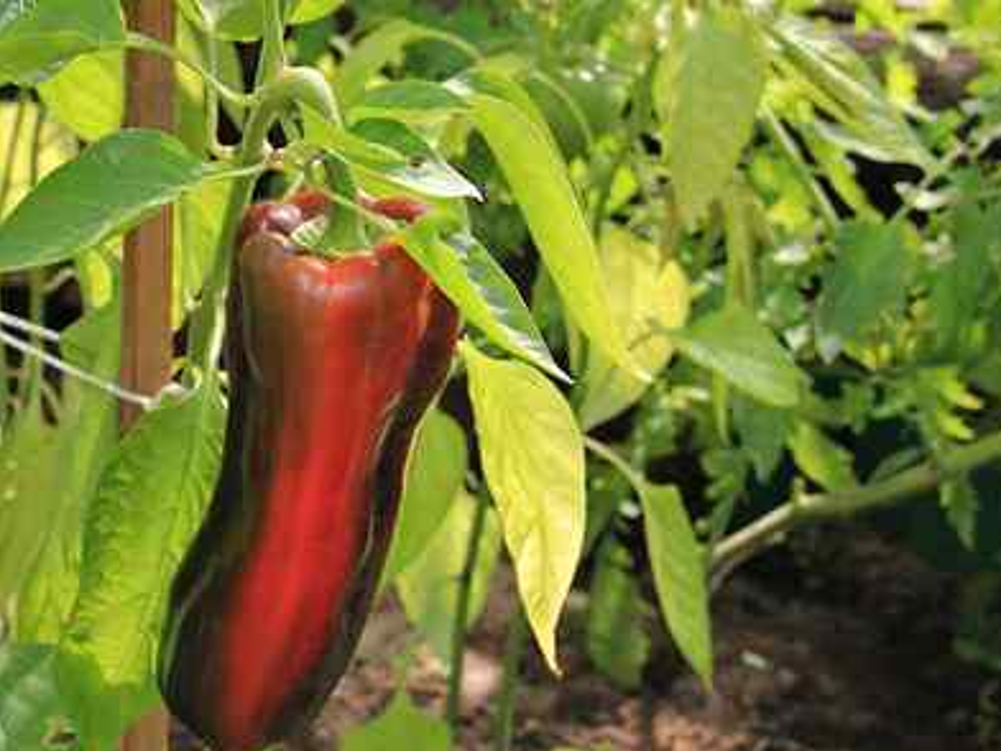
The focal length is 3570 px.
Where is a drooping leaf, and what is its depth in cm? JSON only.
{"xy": [134, 565], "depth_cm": 94.3}
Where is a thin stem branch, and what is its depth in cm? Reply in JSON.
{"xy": [463, 614], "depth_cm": 135.2}
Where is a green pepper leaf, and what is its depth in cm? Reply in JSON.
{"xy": [532, 481], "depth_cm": 91.9}
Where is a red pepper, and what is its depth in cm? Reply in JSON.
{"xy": [302, 476], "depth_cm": 91.0}
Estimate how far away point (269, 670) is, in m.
0.937
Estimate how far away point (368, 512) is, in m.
0.932
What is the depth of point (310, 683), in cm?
94.4
